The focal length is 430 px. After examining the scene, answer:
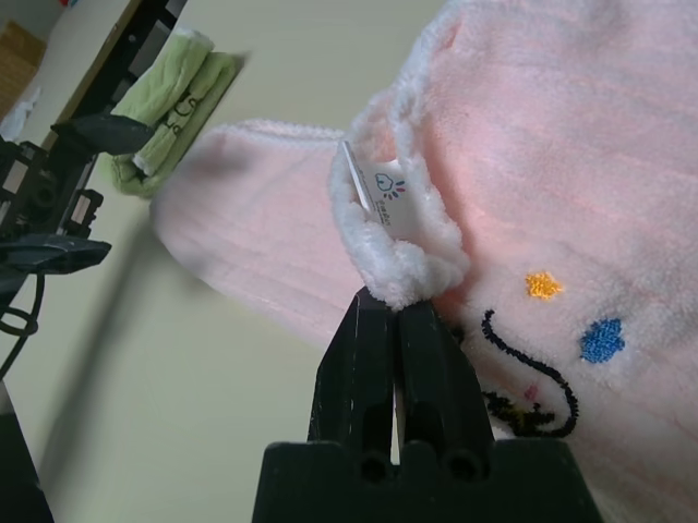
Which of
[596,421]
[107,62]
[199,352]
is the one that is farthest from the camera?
[107,62]

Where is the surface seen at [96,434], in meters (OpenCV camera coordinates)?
(-0.180, 0.126, 0.311)

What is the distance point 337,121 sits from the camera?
0.288m

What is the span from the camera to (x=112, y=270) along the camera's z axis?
41.7 cm

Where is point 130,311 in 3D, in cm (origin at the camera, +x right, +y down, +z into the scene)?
(-17.8, 4.1, 35.9)

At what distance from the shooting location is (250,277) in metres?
0.263

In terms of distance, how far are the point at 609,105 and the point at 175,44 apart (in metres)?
0.388

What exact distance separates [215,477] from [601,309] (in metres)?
0.201

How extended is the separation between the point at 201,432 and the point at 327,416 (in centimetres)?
19.6

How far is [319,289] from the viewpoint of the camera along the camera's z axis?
0.222 meters

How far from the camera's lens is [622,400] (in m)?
0.111

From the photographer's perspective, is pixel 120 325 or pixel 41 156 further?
pixel 120 325

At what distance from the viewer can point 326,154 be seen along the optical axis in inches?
10.60

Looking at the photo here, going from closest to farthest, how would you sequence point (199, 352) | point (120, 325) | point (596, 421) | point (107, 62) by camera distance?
point (596, 421)
point (199, 352)
point (120, 325)
point (107, 62)

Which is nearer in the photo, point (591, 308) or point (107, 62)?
point (591, 308)

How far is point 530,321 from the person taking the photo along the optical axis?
0.122 m

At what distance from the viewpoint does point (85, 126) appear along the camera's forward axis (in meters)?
0.269

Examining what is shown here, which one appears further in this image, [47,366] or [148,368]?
[47,366]

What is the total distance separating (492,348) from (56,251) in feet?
0.766

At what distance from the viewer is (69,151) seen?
0.287m

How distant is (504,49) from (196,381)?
0.787 feet

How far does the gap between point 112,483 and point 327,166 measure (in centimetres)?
24.5

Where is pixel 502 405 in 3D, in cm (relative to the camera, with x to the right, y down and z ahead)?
(4.5, 4.1, 12.1)
